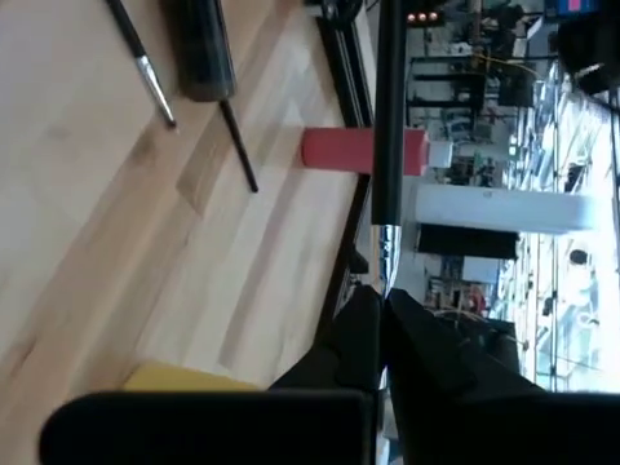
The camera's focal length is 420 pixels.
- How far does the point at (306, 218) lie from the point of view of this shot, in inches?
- Around 20.4 inches.
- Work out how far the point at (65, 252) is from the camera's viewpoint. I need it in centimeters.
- 22.2 centimeters or so.
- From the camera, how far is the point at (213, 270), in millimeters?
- Roughly 345 millimeters from the viewpoint.
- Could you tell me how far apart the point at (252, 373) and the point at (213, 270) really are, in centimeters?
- Just about 14.1 centimeters.
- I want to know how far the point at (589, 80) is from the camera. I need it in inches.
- Roughly 6.4 inches from the viewpoint.
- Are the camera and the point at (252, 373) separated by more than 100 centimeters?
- no
